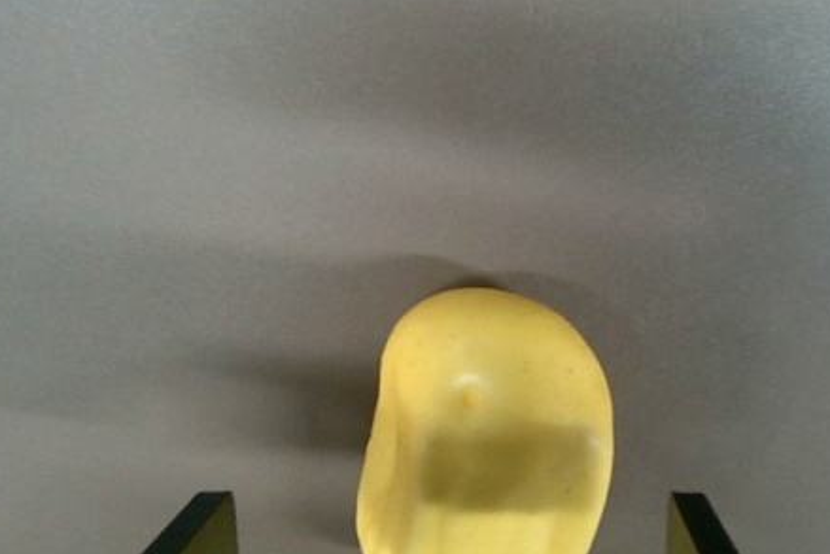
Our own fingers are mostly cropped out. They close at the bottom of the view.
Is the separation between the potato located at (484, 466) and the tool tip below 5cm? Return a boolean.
true
